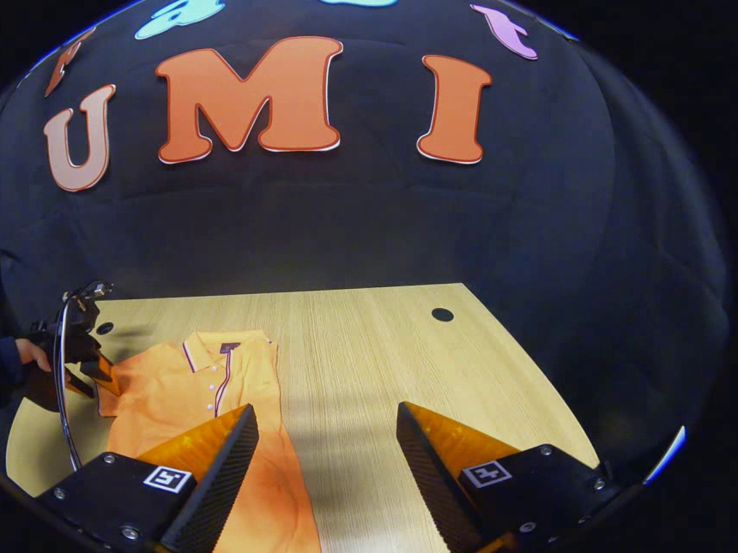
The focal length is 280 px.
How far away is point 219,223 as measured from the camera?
501 millimetres

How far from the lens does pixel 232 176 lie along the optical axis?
17.60 inches

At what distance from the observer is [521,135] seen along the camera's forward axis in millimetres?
486

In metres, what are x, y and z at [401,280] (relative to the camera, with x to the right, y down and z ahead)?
(0.082, 0.012, 0.697)

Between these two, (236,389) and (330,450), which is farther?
(236,389)

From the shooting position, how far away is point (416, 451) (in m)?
0.102

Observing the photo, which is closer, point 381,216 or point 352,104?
point 352,104

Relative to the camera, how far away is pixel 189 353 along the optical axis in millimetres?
408

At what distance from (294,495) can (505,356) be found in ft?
1.468

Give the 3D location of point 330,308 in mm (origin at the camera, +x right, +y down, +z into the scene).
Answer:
(-83, 79, 598)

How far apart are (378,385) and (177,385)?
1.091ft

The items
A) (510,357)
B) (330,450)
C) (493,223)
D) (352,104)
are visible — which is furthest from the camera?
(493,223)

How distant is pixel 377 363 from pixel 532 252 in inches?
22.94

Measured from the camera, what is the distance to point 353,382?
0.401 meters

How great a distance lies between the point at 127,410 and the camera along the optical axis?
0.252 m

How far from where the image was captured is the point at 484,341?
0.519 m

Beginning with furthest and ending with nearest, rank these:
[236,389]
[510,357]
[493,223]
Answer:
[493,223] > [510,357] > [236,389]

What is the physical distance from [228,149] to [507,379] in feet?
2.250

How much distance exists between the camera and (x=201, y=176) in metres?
0.427

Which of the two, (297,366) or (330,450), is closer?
(330,450)

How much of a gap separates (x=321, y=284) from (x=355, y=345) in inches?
8.91

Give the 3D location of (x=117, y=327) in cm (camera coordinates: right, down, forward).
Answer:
(-58.1, 12.6, 43.4)

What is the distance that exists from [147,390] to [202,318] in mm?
242
